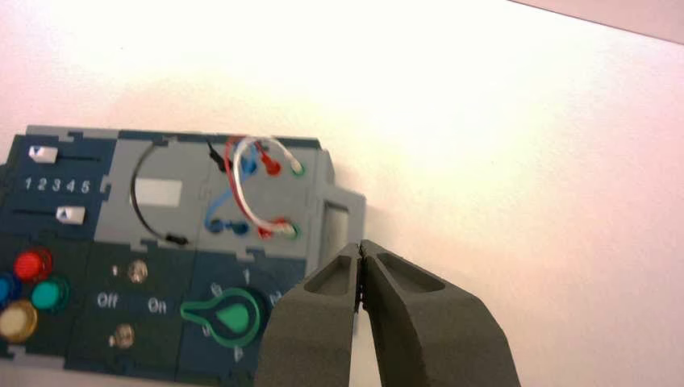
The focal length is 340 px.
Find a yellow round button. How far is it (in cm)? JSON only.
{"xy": [20, 314], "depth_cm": 29.5}
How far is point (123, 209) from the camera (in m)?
0.314
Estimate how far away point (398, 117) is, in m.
0.404
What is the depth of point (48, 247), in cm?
31.1
